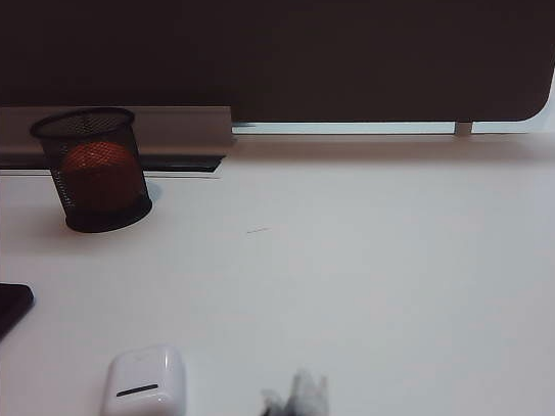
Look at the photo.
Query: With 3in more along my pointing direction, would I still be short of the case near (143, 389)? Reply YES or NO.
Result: YES
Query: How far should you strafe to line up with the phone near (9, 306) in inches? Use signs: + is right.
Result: -9.1
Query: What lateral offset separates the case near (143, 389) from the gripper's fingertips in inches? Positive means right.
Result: -3.8
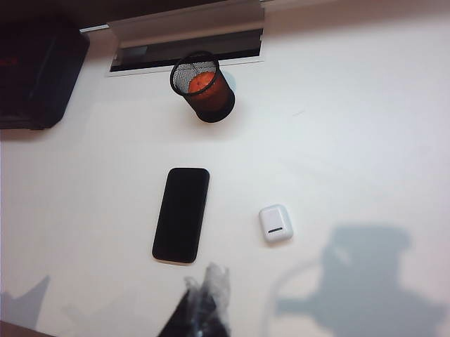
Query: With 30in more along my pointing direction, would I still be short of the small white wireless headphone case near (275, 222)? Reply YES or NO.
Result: NO
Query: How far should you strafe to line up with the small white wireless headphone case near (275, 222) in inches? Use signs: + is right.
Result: +2.9
